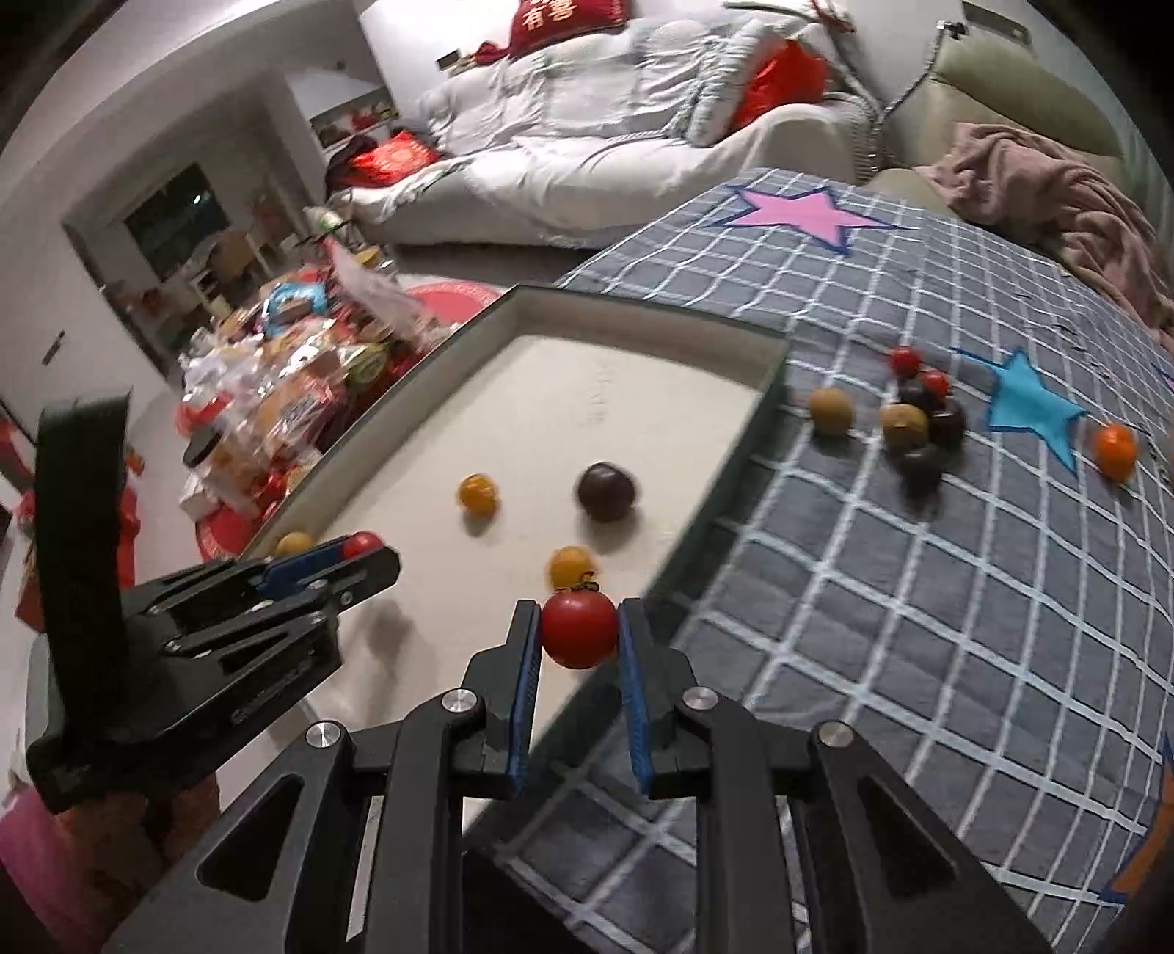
**Question:** distance the orange at column 478, row 492 and the dark purple fruit at column 605, row 492
In cm, please.
**Answer:** 6.6 cm.

**Question:** What's the grasp width for the dark purple fruit at column 605, row 492 in cm?
**Answer:** 2.6 cm.

**Question:** distance camera the orange at column 478, row 492
In cm, please.
**Answer:** 22.3 cm.

